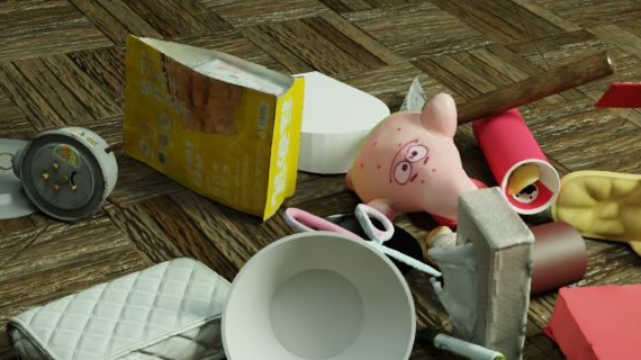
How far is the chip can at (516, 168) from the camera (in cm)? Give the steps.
Opposite edges: (487, 117), (546, 210)
Real span across the line of sight ≈ 14.0 cm
Span in pixels = sqrt((546 - 487)^2 + (210 - 117)^2) = 110 px
Focal length ≈ 1030 px
Depth = focal length * real span / span in pixels = 1030 * 14.0 / 110 = 131.1 cm
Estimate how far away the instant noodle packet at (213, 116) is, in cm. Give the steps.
Opposite edges: (124, 93), (298, 155)
Real span across the line of sight ≈ 21.5 cm
Span in pixels = sqrt((298 - 124)^2 + (155 - 93)^2) = 185 px
Depth = focal length * real span / span in pixels = 1030 * 21.5 / 185 = 119.7 cm
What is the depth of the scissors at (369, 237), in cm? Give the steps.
Opposite edges: (283, 217), (441, 273)
Real span across the line of sight ≈ 17.4 cm
Span in pixels = sqrt((441 - 283)^2 + (273 - 217)^2) = 168 px
Depth = focal length * real span / span in pixels = 1030 * 17.4 / 168 = 106.7 cm
